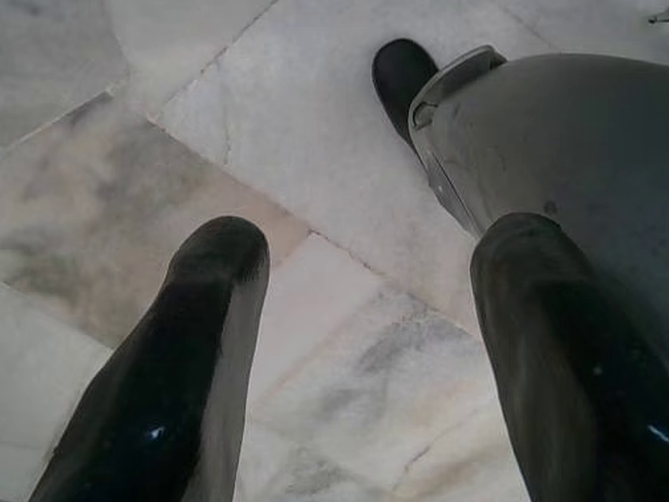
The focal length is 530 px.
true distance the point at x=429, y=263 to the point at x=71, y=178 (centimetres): 42.3
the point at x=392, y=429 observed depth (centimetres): 71.2
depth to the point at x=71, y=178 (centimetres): 59.7
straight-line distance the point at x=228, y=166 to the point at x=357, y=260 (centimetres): 18.3
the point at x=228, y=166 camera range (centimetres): 59.0
